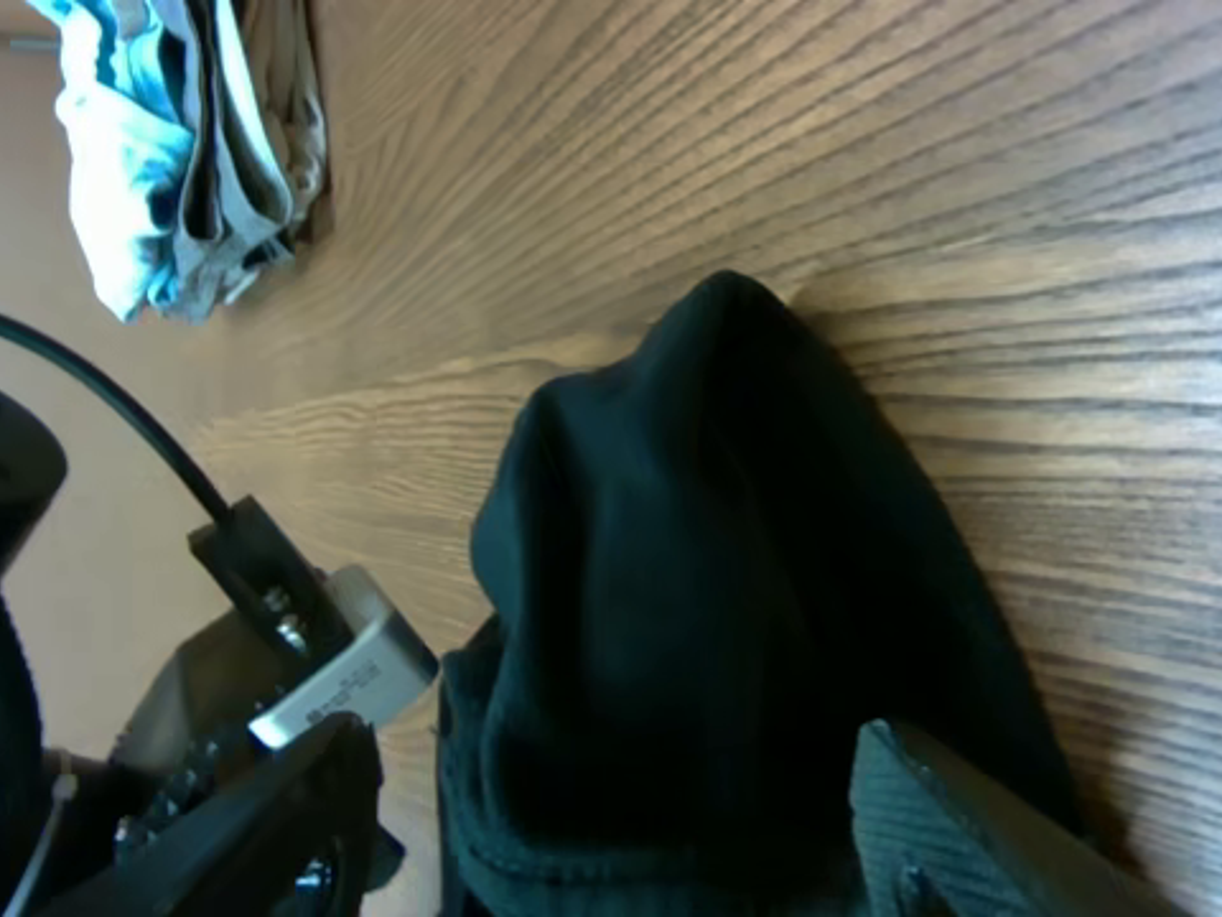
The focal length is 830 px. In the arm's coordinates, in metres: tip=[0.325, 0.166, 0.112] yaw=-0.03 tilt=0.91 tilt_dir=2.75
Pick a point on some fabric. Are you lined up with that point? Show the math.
Fabric: pixel (726, 569)
Where the gripper would land, going straight down: (1069, 570)
Offset right in the image ≈ -0.054 m
Offset up in the image ≈ -0.004 m
Image right, in the arm's axes = (cos(yaw), sin(yaw)) = (cos(-0.03), sin(-0.03)) = (1.000, -0.030)
Image up, in the arm's axes = (-sin(yaw), cos(yaw)) = (0.030, 1.000)
Move = offset right × image right + offset up × image up = -0.054 × (1.000, -0.030) + (-0.004) × (0.030, 1.000) = (-0.054, -0.002) m
Target = tip + move = (0.325, 0.166) + (-0.054, -0.002) = (0.271, 0.164) m
Distance to move = √((-0.054)² + (-0.002)²) = 0.054 m
Lined up (within 0.02 m)? 0.054 ≥ 0.02, so no
